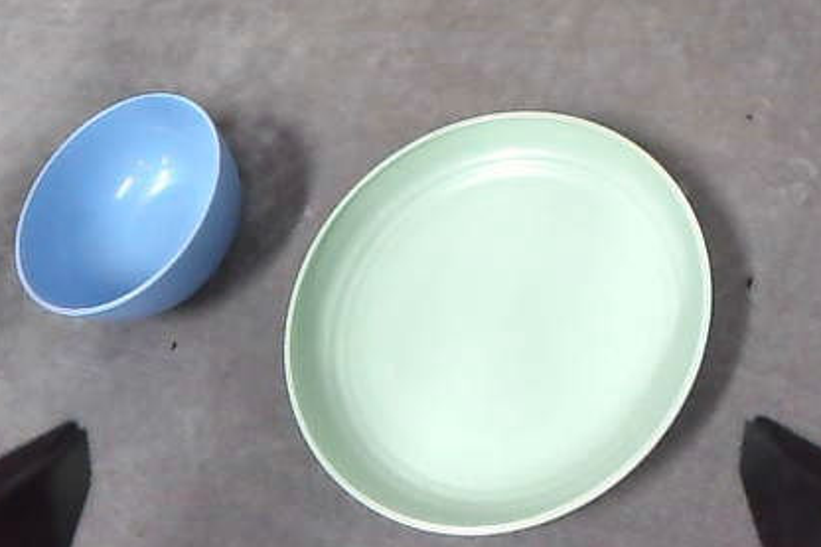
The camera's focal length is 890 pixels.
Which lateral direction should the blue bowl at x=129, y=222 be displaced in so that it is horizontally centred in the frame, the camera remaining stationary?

right

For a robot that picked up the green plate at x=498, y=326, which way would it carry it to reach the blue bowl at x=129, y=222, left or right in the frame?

left

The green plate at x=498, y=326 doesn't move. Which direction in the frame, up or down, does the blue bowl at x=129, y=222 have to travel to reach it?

down

